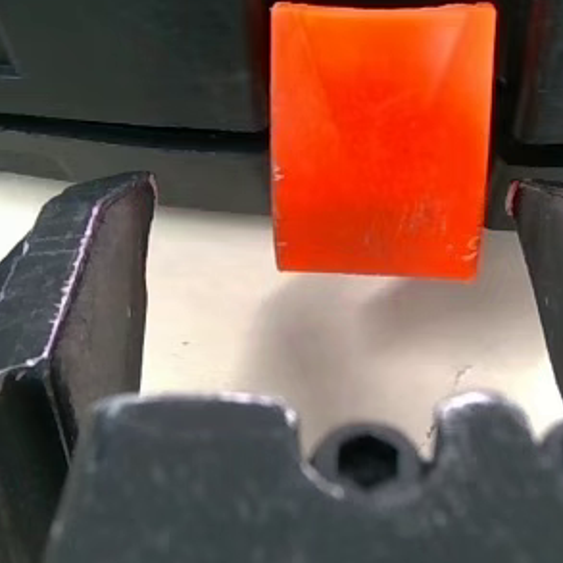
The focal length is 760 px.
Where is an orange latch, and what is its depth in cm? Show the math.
Location: (373, 133)
Opposite edges: (377, 276), (384, 9)
Apparent size = sqrt((384 - 377)^2 + (276 - 9)^2) = 267 px
Actual size: about 3.5 cm
Distance = focal length * actual size / apparent size = 760 * 3.5 / 267 = 10.0 cm
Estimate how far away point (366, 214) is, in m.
0.100
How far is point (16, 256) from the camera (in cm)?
7.3
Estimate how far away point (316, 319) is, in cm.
13.6
